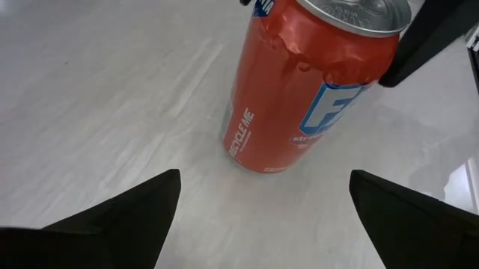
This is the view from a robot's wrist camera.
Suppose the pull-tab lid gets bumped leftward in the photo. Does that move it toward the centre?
yes
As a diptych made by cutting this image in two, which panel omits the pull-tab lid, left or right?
left
